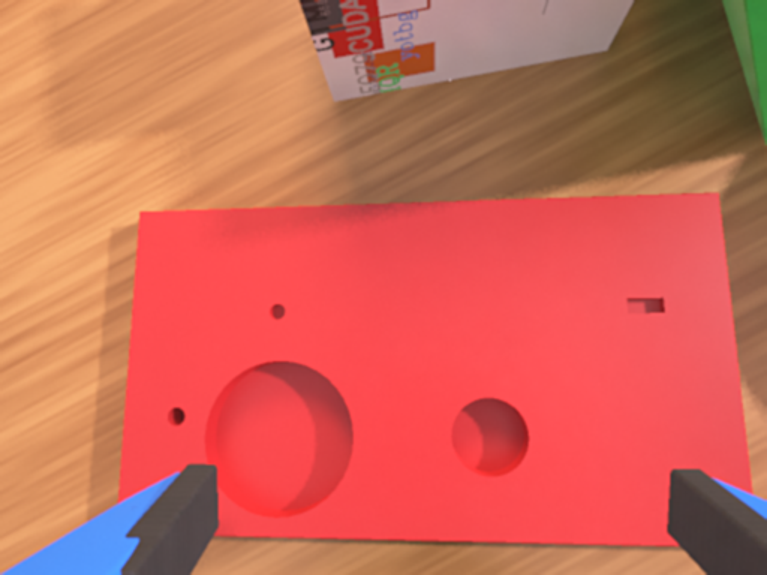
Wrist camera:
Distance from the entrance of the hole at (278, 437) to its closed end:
1.0 centimeters
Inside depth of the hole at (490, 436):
1.0 centimeters
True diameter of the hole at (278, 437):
5.3 centimeters
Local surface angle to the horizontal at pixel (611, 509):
0 deg
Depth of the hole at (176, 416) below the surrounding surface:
1.0 centimeters
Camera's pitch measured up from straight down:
11 deg
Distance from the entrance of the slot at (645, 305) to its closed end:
0.4 centimeters
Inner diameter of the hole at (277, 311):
0.6 centimeters
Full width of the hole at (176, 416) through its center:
0.7 centimeters
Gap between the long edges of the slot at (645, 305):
0.5 centimeters
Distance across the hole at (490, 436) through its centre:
2.6 centimeters
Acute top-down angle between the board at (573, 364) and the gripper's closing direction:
1 deg
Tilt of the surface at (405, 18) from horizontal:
90 deg
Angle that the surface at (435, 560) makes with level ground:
0 deg
